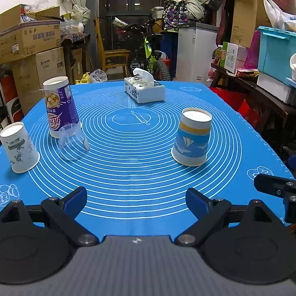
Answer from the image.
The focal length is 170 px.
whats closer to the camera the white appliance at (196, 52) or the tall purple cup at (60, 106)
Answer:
The tall purple cup.
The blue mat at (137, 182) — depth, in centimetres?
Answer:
Roughly 25.8 centimetres.
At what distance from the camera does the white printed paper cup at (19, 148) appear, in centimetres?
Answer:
Roughly 23.2 centimetres.
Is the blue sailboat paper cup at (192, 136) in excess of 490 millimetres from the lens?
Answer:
No.
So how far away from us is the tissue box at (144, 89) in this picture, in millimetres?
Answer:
Roughly 465 millimetres.
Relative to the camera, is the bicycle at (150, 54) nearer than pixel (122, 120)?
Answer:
No.
